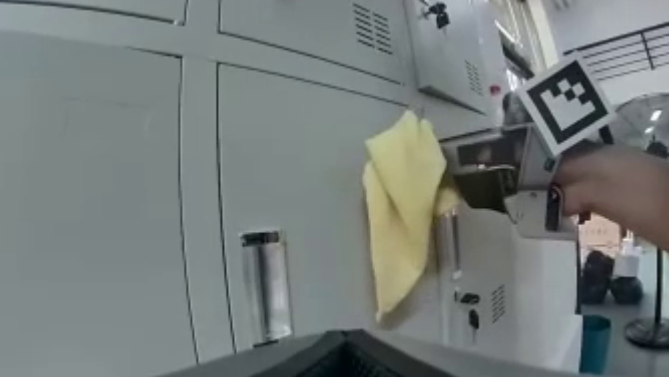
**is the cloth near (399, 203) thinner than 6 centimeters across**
No.

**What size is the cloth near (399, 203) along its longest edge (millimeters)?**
I'd say 171 millimeters.

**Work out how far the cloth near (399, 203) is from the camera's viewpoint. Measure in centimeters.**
27.8 centimeters, roughly.

